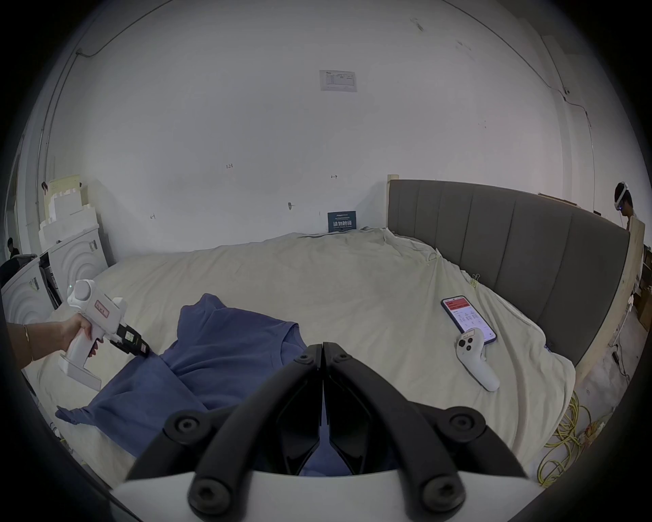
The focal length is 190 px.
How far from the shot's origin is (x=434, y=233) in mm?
660

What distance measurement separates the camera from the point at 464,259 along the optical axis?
1.669ft

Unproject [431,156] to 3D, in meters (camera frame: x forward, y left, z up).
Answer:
(1.077, -0.727, 0.724)

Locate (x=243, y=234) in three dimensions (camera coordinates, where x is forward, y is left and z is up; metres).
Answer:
(1.105, 0.508, 0.165)

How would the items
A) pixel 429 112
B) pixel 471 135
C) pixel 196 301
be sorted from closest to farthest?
pixel 196 301, pixel 429 112, pixel 471 135

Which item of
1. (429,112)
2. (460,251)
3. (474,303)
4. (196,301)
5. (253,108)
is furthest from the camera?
(429,112)

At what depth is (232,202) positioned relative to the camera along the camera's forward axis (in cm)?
102.3

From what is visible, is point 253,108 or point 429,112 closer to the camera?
point 253,108

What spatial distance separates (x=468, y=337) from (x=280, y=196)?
1.079 metres

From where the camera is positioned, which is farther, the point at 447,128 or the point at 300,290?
the point at 447,128

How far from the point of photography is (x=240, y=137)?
0.891m

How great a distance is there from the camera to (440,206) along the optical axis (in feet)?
1.995

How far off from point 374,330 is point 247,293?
0.372 metres

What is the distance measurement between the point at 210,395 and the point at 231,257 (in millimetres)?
686

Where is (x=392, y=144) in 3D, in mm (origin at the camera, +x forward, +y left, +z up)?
(1022, -411, 734)

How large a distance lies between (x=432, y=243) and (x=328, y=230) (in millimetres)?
653

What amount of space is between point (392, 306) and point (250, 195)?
0.976 m

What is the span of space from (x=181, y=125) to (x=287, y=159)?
2.488 feet

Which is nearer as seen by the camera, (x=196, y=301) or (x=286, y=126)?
(x=196, y=301)

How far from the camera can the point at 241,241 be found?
1.117 meters

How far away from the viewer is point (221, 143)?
2.895 feet

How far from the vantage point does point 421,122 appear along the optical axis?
976 mm

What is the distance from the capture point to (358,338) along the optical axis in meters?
0.364
